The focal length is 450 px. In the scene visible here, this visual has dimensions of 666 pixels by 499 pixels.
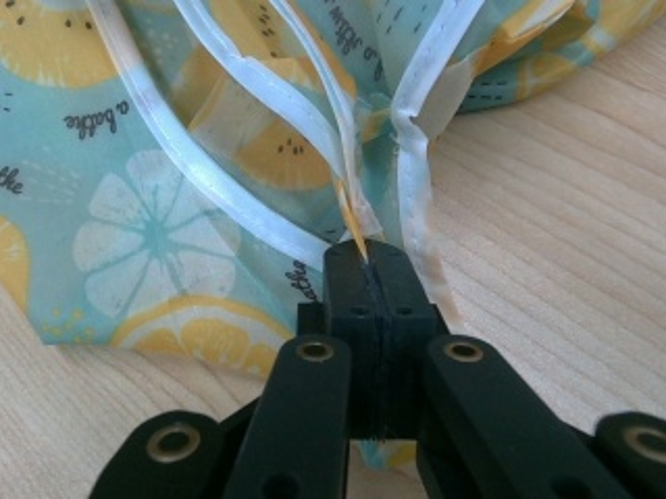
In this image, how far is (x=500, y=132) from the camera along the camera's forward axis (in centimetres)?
12.7

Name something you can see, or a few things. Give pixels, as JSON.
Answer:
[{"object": "bag", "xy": [140, 196]}]

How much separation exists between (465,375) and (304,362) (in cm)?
2.3

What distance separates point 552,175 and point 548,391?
5.6 centimetres

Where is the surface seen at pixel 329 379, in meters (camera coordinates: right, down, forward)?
(0.000, 0.018, 0.064)

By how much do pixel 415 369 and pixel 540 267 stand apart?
0.182 ft

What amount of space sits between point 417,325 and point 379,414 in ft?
0.057

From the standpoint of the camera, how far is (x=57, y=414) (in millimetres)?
110

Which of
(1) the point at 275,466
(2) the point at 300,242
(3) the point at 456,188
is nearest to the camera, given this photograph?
(1) the point at 275,466

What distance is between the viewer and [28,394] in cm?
11.2

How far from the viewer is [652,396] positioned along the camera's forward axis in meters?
0.105

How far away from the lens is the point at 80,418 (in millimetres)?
110

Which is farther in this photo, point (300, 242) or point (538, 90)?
point (538, 90)

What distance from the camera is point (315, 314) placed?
88 millimetres

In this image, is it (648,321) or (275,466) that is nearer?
(275,466)

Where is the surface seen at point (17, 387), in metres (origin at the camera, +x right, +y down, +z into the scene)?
(-0.080, 0.035, 0.112)

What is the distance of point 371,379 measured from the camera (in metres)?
0.079

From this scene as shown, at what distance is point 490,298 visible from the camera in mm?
113
